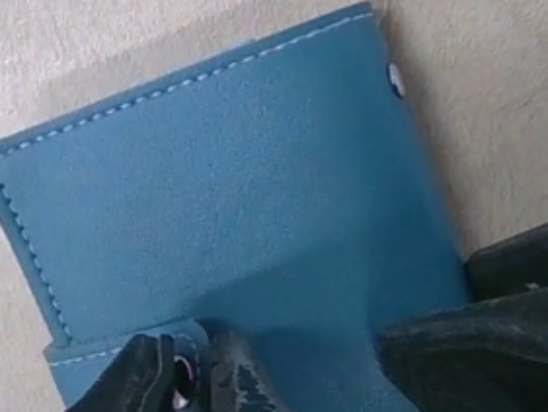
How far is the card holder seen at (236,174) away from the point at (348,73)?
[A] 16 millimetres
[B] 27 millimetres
[B] 27 millimetres
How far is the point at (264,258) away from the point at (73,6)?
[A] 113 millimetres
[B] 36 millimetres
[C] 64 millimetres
[C] 64 millimetres
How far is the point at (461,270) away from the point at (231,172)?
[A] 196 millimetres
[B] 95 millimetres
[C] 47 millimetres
[C] 47 millimetres
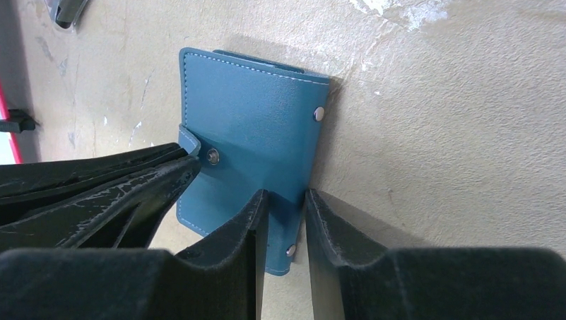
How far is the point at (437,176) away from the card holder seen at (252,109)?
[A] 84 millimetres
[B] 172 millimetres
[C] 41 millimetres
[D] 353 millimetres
[A] 84 millimetres
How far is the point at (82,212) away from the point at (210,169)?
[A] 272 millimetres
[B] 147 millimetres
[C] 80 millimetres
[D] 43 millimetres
[C] 80 millimetres
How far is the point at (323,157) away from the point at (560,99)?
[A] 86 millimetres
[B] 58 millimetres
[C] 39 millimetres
[A] 86 millimetres
